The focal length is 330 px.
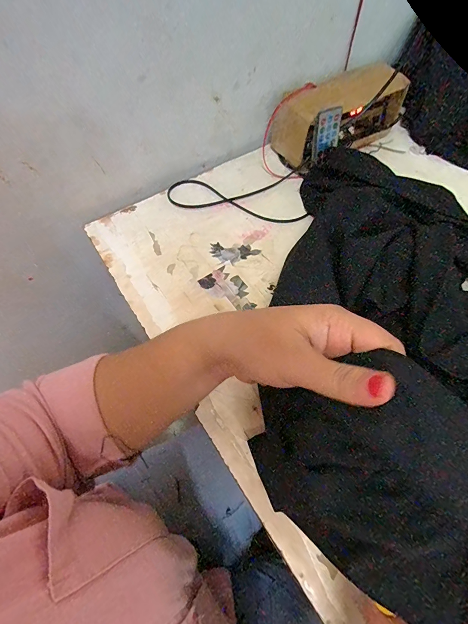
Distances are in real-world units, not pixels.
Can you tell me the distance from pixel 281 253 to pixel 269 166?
159 mm

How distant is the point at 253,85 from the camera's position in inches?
17.46

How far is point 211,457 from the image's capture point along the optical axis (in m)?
0.439

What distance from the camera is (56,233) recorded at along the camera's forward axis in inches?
17.82

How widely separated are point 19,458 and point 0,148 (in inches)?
11.58

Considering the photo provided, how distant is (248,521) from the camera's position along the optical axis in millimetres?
418

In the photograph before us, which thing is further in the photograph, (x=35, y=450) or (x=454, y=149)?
(x=454, y=149)

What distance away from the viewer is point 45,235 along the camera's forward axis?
44.6cm

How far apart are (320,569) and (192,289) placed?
0.293 metres

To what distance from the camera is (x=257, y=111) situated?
47.6cm

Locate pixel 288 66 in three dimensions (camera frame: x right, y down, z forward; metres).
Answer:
(0.074, -0.335, 0.449)

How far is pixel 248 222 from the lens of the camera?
44.4 cm

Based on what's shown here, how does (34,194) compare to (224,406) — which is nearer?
(224,406)

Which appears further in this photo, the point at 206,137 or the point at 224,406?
the point at 206,137

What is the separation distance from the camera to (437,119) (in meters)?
0.485

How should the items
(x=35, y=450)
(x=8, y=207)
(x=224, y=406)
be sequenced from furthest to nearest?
1. (x=8, y=207)
2. (x=224, y=406)
3. (x=35, y=450)

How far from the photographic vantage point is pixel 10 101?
0.287m

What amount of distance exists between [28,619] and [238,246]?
368mm

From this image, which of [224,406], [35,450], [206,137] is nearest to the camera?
[35,450]

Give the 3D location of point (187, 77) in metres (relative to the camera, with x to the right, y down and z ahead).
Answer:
(-0.056, -0.282, 0.397)

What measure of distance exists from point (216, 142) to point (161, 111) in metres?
0.095

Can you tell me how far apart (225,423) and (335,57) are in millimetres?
528

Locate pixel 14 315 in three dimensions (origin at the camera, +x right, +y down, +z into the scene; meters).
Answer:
(-0.329, 0.005, 0.493)
